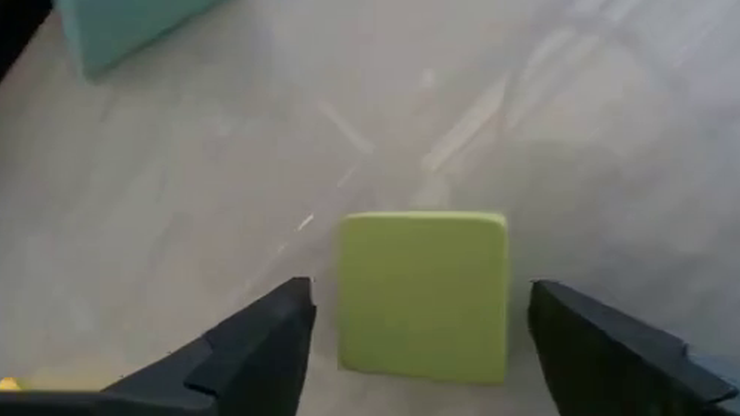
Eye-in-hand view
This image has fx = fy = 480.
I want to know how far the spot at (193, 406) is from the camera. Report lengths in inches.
2.2 inches or so.
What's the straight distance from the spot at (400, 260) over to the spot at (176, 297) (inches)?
3.0 inches
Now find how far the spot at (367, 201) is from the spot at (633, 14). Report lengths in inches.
My estimate is 2.8 inches.
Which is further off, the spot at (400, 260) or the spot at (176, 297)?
The more distant is the spot at (176, 297).
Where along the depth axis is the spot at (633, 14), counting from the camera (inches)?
Depth: 4.0 inches.
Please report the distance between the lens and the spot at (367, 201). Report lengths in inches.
4.6 inches, roughly.
